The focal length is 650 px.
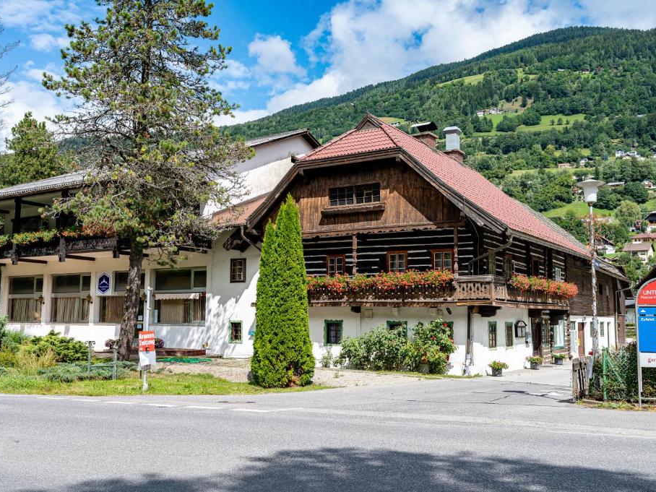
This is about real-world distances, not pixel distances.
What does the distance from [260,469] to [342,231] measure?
21483mm

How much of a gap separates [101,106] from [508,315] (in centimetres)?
1873

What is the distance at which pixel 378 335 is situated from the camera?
2661 centimetres

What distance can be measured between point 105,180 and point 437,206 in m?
13.1

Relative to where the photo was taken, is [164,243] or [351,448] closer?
[351,448]

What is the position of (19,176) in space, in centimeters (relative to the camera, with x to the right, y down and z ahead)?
(-2317, -520, 4946)

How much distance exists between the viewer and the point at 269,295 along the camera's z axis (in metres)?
21.6

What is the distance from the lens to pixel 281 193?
30365 millimetres

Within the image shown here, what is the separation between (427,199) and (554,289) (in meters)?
8.34

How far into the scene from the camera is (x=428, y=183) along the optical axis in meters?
27.2

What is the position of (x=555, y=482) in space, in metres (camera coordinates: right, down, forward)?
(2.59, 2.69, 7.39)

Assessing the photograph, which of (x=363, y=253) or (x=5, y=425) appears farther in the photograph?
(x=363, y=253)

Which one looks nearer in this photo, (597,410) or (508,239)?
(597,410)

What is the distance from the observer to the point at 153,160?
74.3 ft

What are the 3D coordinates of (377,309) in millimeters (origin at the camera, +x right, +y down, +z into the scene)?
(2120, 2722, 27970)

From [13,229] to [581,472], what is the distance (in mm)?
37815

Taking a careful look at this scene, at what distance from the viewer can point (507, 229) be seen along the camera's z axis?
81.5 feet

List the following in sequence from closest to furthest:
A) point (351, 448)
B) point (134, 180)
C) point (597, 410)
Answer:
point (351, 448) < point (597, 410) < point (134, 180)

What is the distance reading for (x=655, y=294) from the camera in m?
14.8

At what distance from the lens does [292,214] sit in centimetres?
2227

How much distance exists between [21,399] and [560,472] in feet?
44.3

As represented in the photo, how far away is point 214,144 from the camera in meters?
24.6

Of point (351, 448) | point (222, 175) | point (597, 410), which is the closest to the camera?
point (351, 448)
